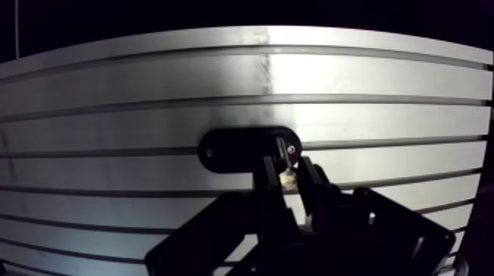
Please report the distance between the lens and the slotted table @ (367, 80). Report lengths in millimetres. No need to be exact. 271 mm
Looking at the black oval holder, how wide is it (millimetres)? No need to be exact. 45 mm
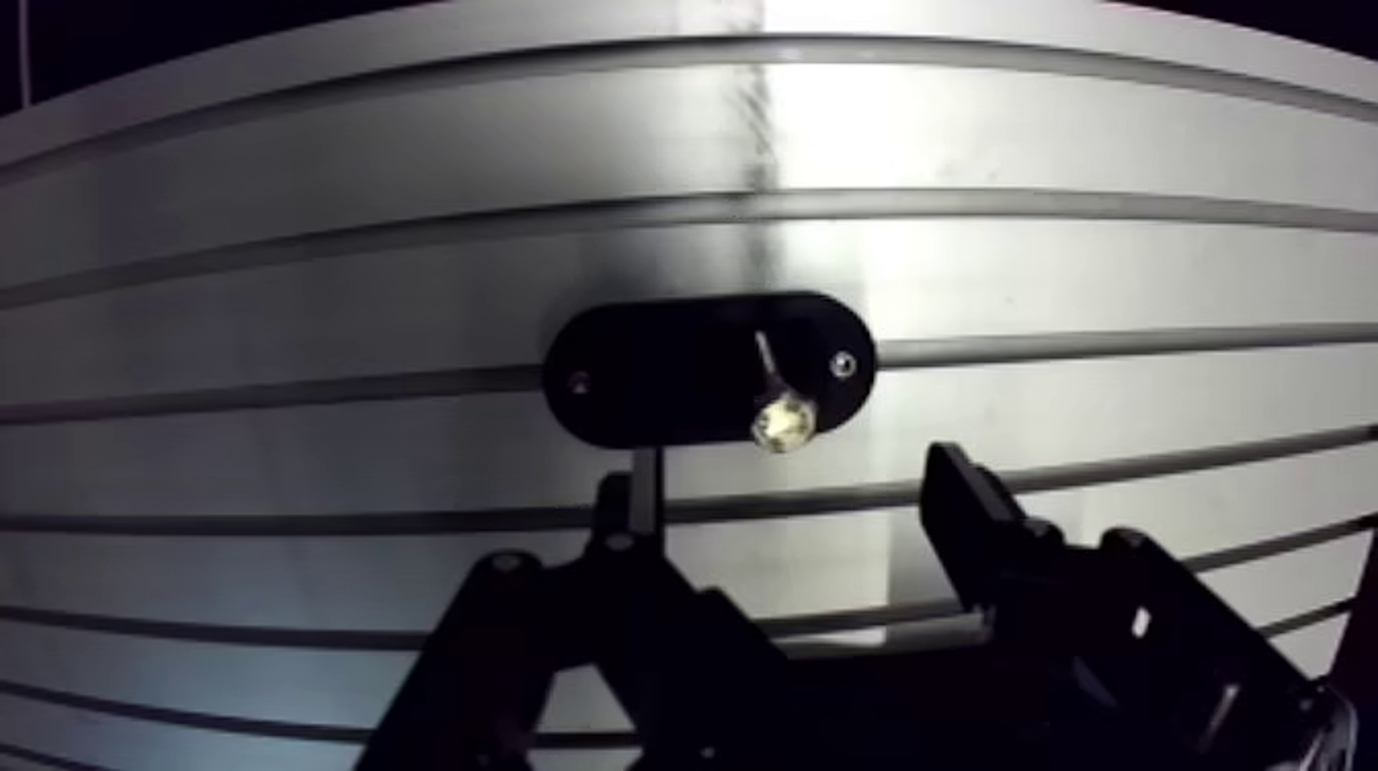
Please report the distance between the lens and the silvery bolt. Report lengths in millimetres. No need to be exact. 199 mm
